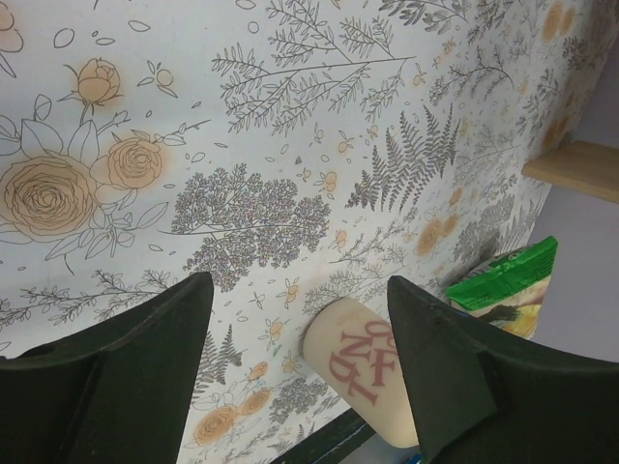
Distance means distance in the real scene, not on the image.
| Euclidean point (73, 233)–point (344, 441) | 47.7 centimetres |
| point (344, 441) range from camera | 52.4 centimetres |
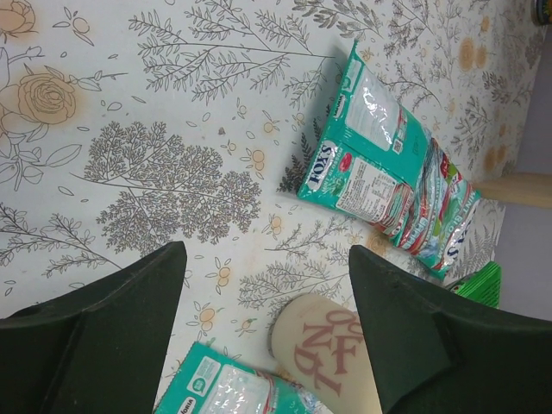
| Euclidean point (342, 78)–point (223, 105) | 10.8 centimetres |
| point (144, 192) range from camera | 22.0 centimetres |
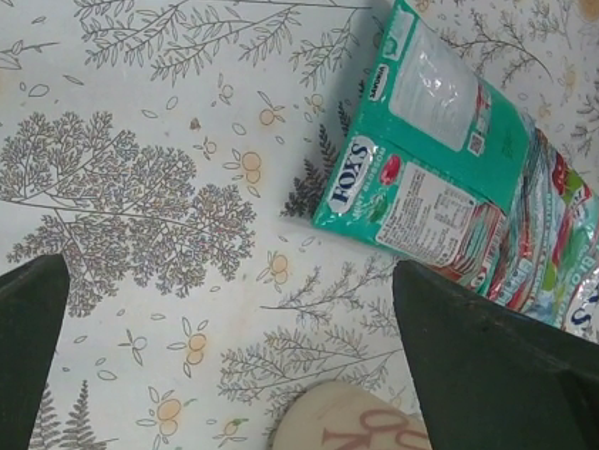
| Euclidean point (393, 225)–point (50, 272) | 22.2 centimetres |
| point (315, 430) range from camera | 30.5 centimetres |
